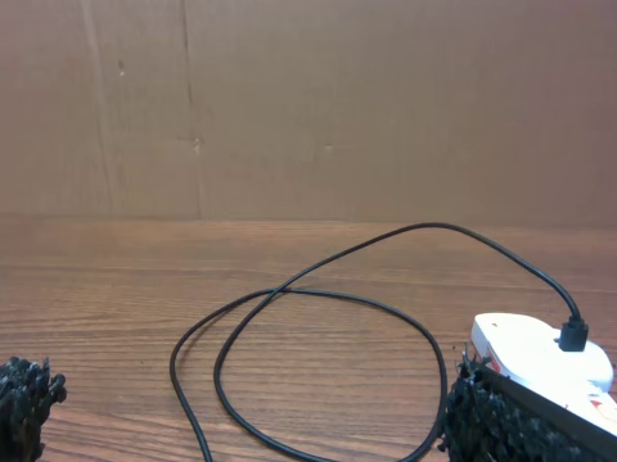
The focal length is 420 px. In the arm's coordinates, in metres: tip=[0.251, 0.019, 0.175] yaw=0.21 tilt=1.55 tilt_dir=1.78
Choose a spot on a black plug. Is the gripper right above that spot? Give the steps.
Black plug: at (575, 327)
Going straight down, the gripper lands: below the picture
Offset right in the picture ≈ 0.209 m
Offset up in the picture ≈ 0.151 m
Picture right, in the arm's axes = (cos(yaw), sin(yaw)) = (cos(0.21), sin(0.21)) = (0.978, 0.208)
Picture up, in the arm's axes = (-sin(yaw), cos(yaw)) = (-0.208, 0.978)
Move = offset right × picture right + offset up × picture up = 0.209 × (0.978, 0.208) + 0.151 × (-0.208, 0.978) = (0.173, 0.191) m
Goal = tip + move = (0.251, 0.019) + (0.173, 0.191) = (0.424, 0.210) m
Length of the move = √(0.173² + 0.191²) = 0.258 m
Lined up (within 0.02 m)? 0.258 ≥ 0.02, so no
